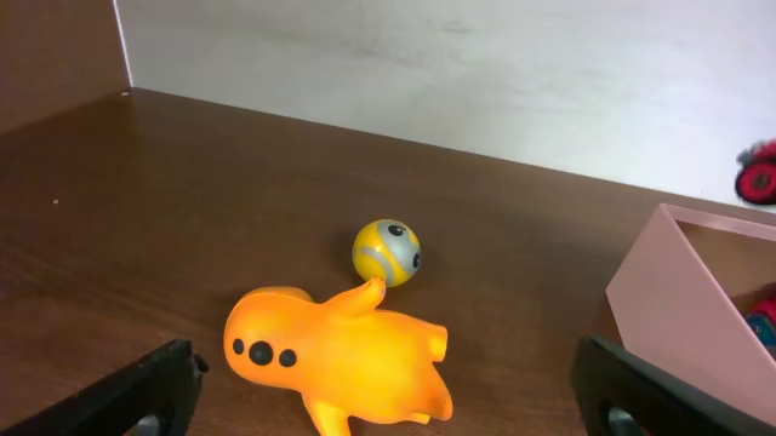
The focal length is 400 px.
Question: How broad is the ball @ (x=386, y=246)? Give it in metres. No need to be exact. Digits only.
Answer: 0.05

